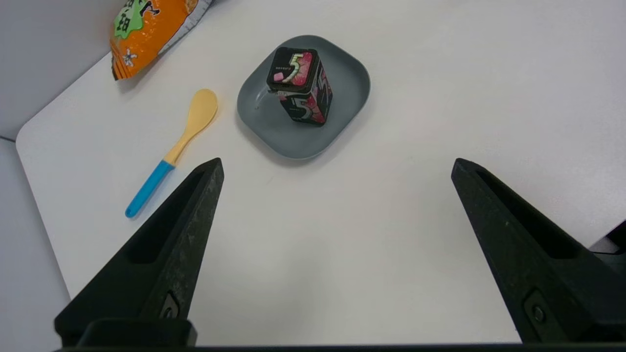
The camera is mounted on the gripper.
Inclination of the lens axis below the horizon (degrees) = 68
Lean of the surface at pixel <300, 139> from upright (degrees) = 89
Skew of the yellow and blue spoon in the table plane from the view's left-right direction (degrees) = 65
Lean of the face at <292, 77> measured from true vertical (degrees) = 89
